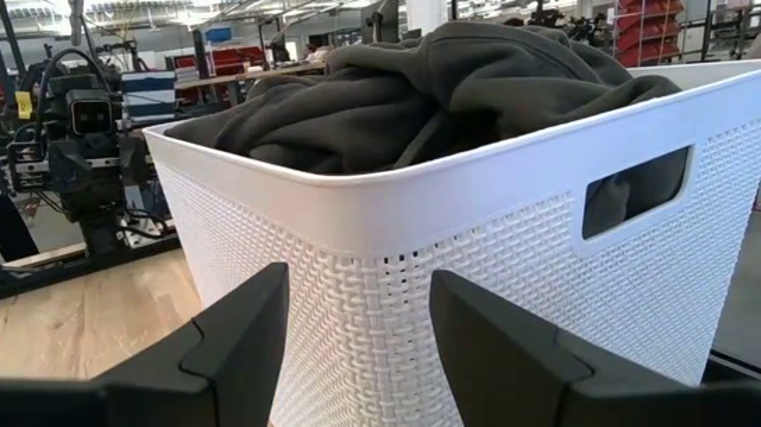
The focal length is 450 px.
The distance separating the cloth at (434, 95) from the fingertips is 18.9 centimeters.
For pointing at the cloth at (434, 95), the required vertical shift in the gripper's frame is up.
